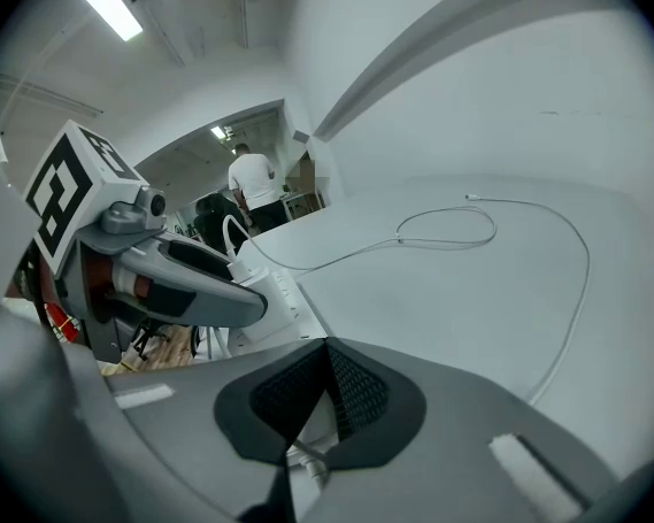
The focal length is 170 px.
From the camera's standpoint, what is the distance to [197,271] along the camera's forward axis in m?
0.095

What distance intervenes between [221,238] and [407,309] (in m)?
2.088

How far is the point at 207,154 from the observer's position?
145.92 inches

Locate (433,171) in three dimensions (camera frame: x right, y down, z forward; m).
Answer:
(0.635, -0.529, 0.847)

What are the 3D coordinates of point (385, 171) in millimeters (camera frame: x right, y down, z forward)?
(492, -752, 1297)

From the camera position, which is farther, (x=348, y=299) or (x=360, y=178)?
(x=360, y=178)

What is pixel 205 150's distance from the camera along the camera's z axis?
3.623 meters

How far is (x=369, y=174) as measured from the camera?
1545mm

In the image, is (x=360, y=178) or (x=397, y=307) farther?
(x=360, y=178)

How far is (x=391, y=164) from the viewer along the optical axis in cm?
118.7

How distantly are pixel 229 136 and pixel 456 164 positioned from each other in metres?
5.025

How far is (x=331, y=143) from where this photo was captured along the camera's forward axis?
6.532 ft

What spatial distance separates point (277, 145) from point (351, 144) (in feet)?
11.987

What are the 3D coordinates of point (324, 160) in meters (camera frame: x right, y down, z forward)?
(-0.038, -1.417, 2.193)

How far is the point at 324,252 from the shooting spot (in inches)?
13.37

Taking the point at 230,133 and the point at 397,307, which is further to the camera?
the point at 230,133

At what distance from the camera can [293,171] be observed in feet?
12.678

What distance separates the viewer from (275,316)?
0.140 metres

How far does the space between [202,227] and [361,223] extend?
1.848 metres

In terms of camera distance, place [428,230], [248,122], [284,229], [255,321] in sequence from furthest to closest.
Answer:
[248,122] → [284,229] → [428,230] → [255,321]

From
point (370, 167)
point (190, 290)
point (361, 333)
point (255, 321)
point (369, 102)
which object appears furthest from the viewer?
point (370, 167)

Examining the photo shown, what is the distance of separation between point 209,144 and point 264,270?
5.666 metres

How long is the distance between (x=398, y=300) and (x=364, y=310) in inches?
1.42
